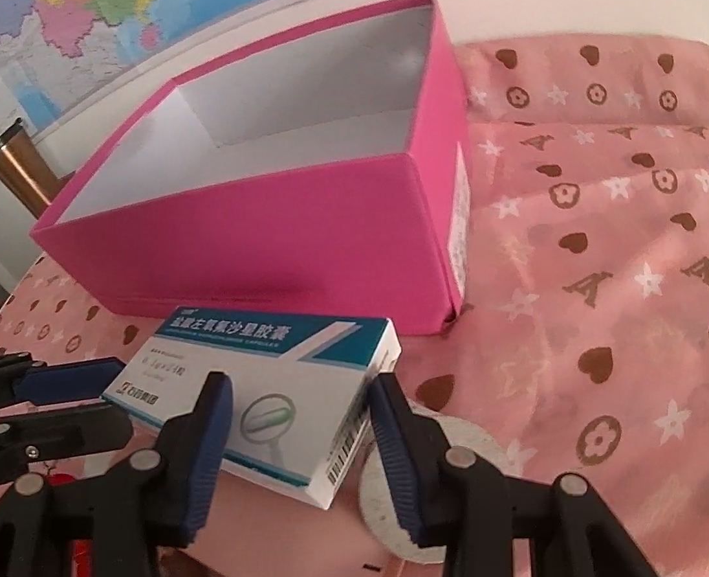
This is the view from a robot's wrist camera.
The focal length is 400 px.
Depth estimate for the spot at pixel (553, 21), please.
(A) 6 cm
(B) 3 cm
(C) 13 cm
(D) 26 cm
(D) 26 cm

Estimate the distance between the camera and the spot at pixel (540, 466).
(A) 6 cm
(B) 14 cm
(B) 14 cm

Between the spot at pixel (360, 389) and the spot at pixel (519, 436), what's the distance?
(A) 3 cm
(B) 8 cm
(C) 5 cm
(B) 8 cm

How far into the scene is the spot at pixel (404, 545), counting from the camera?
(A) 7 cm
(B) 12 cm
(B) 12 cm

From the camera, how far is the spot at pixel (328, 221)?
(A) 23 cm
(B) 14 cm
(B) 14 cm

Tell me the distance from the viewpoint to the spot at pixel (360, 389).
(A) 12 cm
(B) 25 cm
(A) 12 cm

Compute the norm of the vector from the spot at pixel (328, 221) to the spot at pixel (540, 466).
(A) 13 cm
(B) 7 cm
(A) 13 cm

